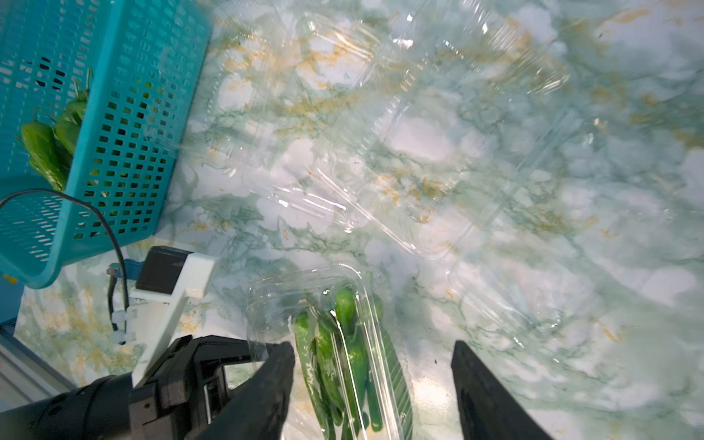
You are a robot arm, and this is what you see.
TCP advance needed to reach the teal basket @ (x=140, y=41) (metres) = 0.24
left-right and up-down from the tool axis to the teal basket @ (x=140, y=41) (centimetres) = left: 23, then up: 12
